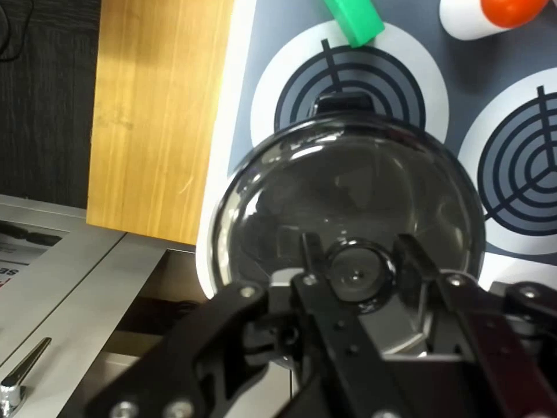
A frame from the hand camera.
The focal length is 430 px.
Where in the image do you see the lid, and how far from the camera (in cm)?
[353, 180], 19 cm

At what distance from the camera does the spot at [70, 138] appear? No need to be exact.
111 cm.

How far from the camera would you say the spot at [111, 124] is? No need to be exact.
77 cm.

